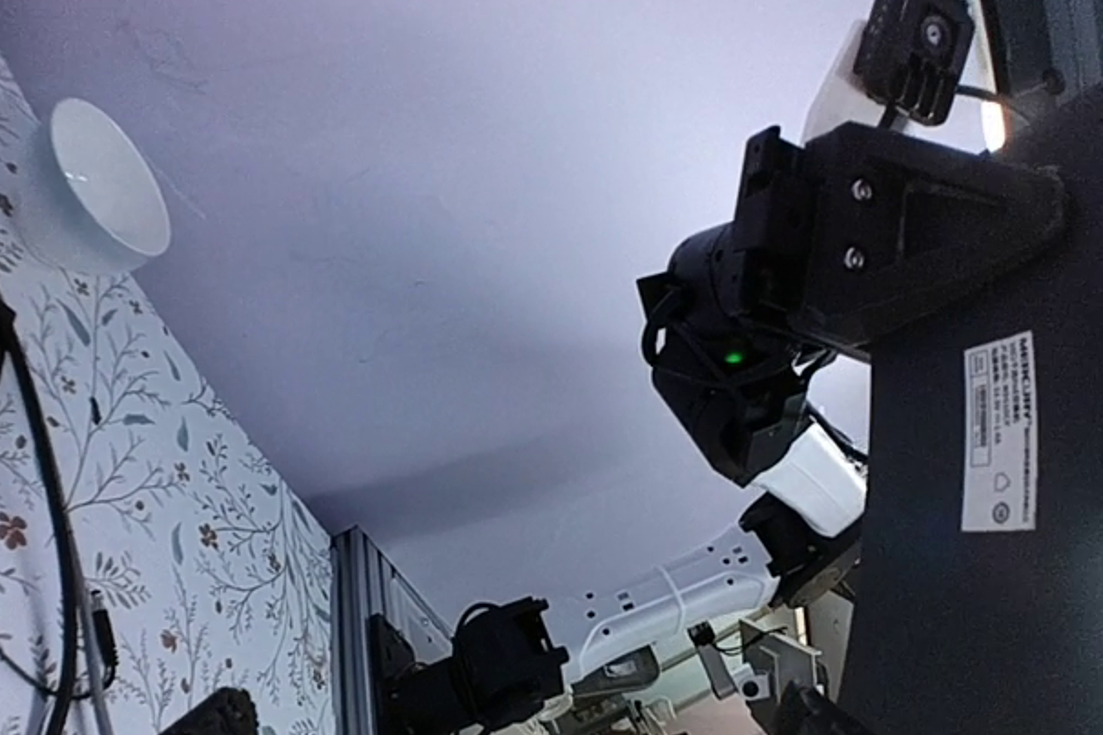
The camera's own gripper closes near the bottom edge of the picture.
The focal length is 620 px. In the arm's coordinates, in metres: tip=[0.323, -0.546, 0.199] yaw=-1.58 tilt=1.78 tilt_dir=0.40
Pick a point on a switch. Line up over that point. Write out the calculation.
Switch: pixel (976, 444)
Spot straight below the gripper: below the picture
Gap right in the picture: about 0.013 m
Gap up in the picture: about 0.025 m
Picture right, in the arm's axes = (cos(yaw), sin(yaw)) = (cos(-1.58), sin(-1.58)) = (-0.009, -1.000)
Picture up, in the arm's axes = (-sin(yaw), cos(yaw)) = (1.000, -0.009)
Move = gap right * picture right + gap up * picture up = 0.013 * (-0.009, -1.000) + 0.025 * (1.000, -0.009) = (0.025, -0.013) m
New position = tip + move = (0.323, -0.546) + (0.025, -0.013) = (0.348, -0.559) m
Length of the move = sqrt(0.025^2 + (-0.013)^2) = 0.028 m
Lined up before moving (within 0.02 m)? 0.028 >= 0.02, so no
